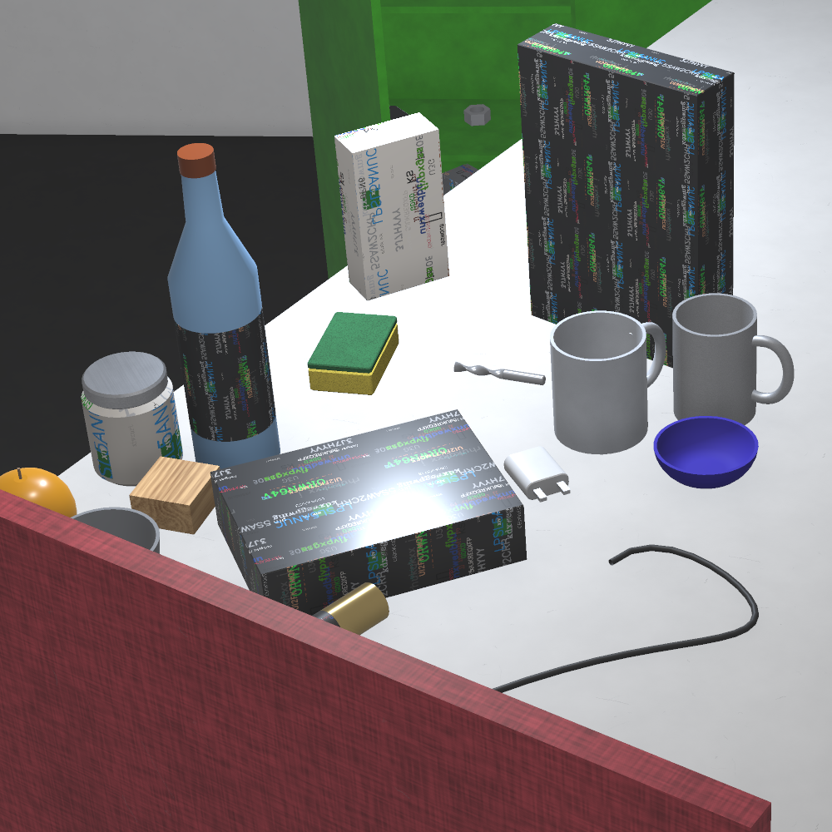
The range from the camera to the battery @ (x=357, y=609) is one hundred seventy-six centimetres.
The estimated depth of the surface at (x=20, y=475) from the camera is one hundred eighty-six centimetres.
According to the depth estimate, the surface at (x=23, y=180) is four hundred thirty-three centimetres from the camera.
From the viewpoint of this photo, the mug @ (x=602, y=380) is one hundred ninety-two centimetres away.
